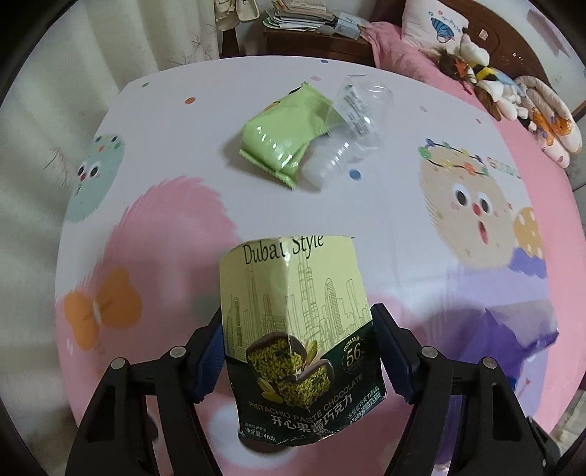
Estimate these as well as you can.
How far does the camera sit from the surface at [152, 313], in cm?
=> 15 cm
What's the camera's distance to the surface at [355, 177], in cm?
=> 19 cm
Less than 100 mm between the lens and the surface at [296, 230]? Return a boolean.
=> False
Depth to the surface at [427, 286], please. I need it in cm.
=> 17 cm
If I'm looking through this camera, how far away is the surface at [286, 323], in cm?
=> 7 cm
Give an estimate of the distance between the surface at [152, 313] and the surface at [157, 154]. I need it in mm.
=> 167 mm
